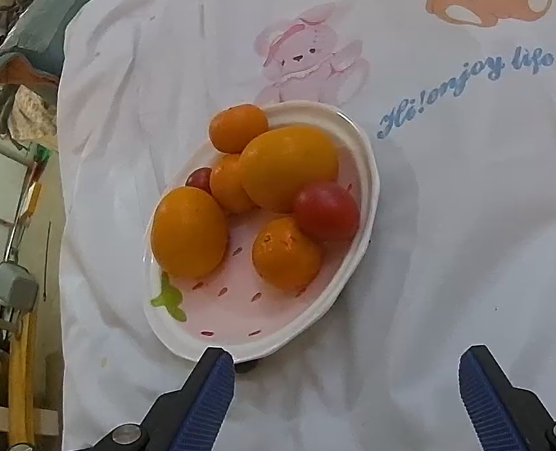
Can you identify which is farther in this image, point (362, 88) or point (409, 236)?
point (362, 88)

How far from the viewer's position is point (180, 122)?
390 millimetres

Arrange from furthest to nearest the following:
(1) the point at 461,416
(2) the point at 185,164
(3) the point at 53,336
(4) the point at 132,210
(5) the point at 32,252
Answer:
(5) the point at 32,252 → (3) the point at 53,336 → (4) the point at 132,210 → (2) the point at 185,164 → (1) the point at 461,416

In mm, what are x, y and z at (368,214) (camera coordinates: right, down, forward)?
(48, -6, 214)

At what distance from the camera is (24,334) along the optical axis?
1.277 metres

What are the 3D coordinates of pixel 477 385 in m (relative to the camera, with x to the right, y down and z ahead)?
(0.052, 0.042, 0.091)

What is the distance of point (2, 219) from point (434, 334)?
2.734 meters

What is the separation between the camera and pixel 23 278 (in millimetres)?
1675

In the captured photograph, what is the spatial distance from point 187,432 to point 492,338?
147mm

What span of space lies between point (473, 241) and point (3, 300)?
6.904ft

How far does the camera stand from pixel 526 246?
174 millimetres

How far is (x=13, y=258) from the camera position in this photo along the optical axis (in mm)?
2089

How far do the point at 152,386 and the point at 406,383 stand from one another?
193mm

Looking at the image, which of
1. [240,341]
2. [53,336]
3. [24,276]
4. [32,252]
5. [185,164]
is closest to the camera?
[240,341]

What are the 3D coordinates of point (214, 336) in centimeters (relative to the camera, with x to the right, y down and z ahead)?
(-4.3, 7.1, 25.2)

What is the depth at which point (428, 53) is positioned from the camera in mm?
250

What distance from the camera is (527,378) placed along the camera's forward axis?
14.6cm

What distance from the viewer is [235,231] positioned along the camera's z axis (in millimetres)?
305

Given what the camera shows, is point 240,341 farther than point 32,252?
No

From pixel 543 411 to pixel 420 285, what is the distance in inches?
5.03

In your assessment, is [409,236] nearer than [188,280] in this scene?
Yes

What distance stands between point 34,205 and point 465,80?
257.0cm

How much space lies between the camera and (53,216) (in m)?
1.883
